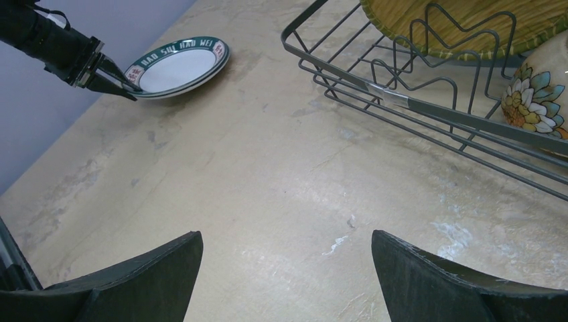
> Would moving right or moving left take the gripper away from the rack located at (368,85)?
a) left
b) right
a) left
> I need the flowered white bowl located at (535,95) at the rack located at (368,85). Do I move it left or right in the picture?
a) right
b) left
b) left
